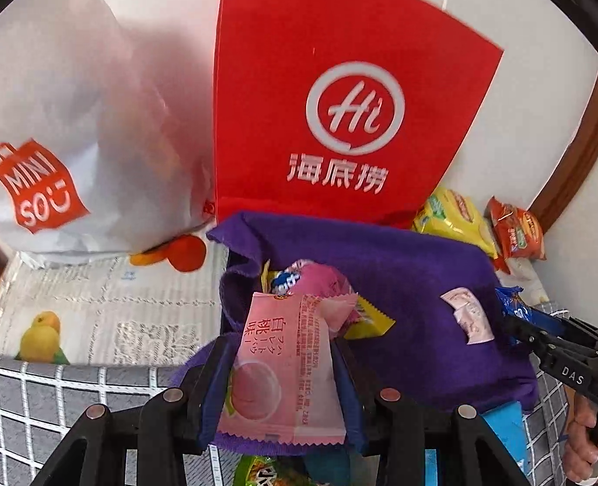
| farthest of pixel [463, 331] and pixel [409, 261] | Pixel [409, 261]. |
| pixel [407, 360] observed depth | 21.4 centimetres. |
| pixel [454, 282] depth | 29.0 centimetres. |
| more distant of pixel [242, 84] / pixel [167, 77] | Pixel [167, 77]. |
| lens-to-pixel [187, 235] distance | 26.9 centimetres. |
| pixel [463, 331] to pixel [242, 84] straight line | 31.4 centimetres. |
